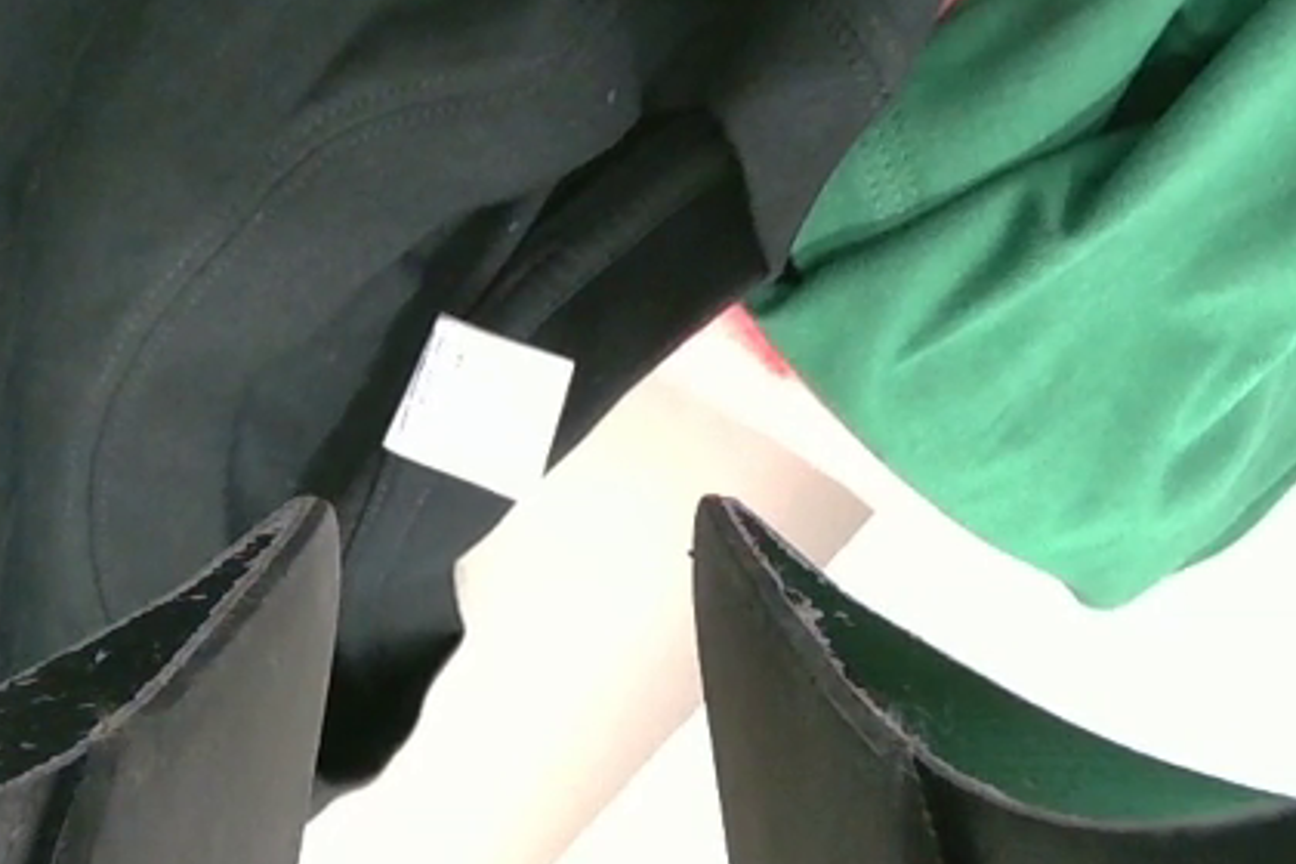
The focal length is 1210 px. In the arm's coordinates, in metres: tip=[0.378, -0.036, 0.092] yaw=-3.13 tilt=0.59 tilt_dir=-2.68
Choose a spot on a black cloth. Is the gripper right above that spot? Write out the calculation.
Black cloth: pixel (100, 13)
Going straight down, the gripper lands at: (306, 271)
Gap right in the picture ~ -0.023 m
Gap up in the picture ~ 0.047 m
Picture right, in the arm's axes = (cos(yaw), sin(yaw)) = (cos(-3.13), sin(-3.13)) = (-1.000, -0.012)
Picture up, in the arm's axes = (-sin(yaw), cos(yaw)) = (0.012, -1.000)
Move = gap right * picture right + gap up * picture up = -0.023 * (-1.000, -0.012) + 0.047 * (0.012, -1.000) = (0.024, -0.047) m
Goal = tip + move = (0.378, -0.036) + (0.024, -0.047) = (0.402, -0.083) m
Distance to move = sqrt(0.024**2 + (-0.047)**2) = 0.053 m
Lined up (within 0.02 m)? 0.053 >= 0.02, so no
